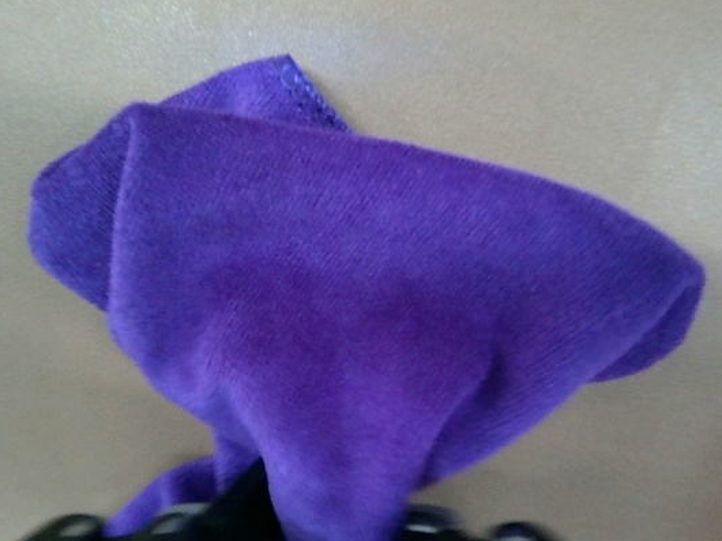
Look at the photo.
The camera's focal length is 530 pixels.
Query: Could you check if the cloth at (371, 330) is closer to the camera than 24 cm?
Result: yes
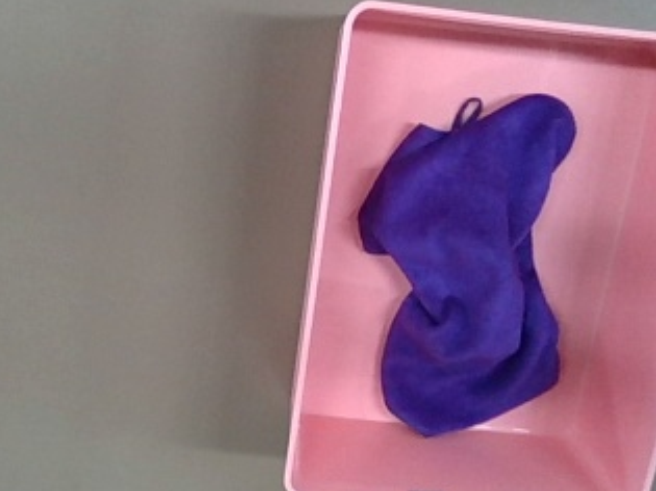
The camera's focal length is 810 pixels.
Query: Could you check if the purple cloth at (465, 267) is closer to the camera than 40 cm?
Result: no
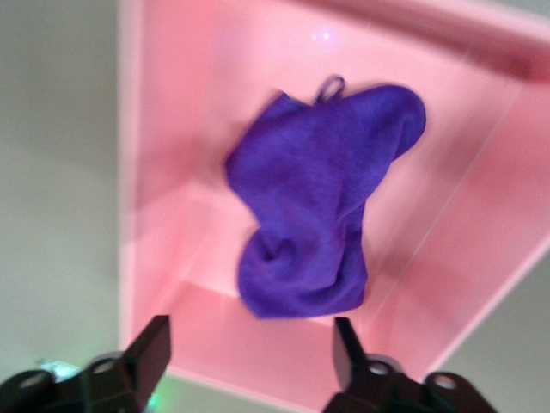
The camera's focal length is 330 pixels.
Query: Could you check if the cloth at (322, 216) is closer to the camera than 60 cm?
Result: yes
